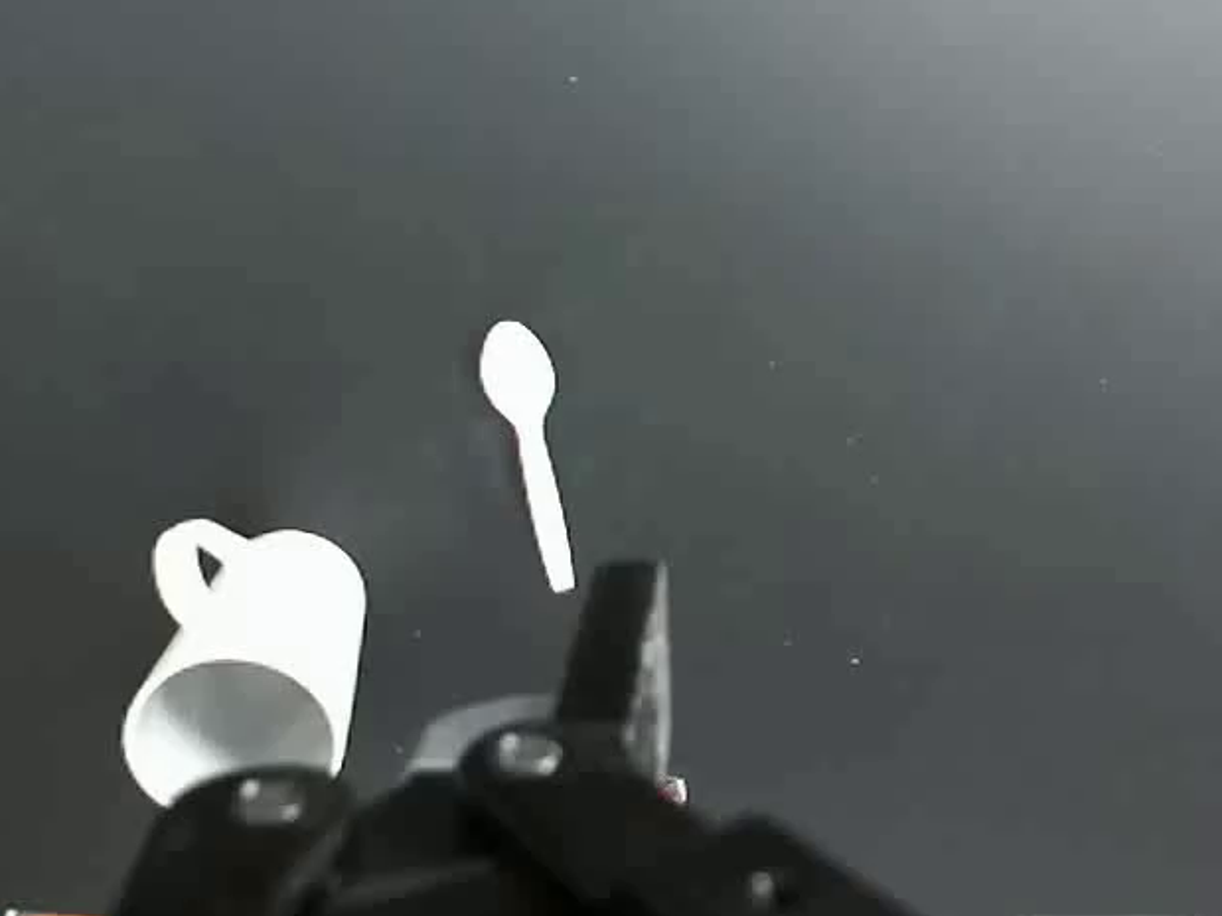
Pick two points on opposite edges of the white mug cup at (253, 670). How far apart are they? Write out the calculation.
Actual span ≈ 7.6 cm
Edges: (160, 658), (354, 684)
Span in pixels = √((354 − 160)² + (684 − 658)²) = 196 px
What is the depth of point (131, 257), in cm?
63.1
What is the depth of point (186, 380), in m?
0.655
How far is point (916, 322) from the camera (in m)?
0.690
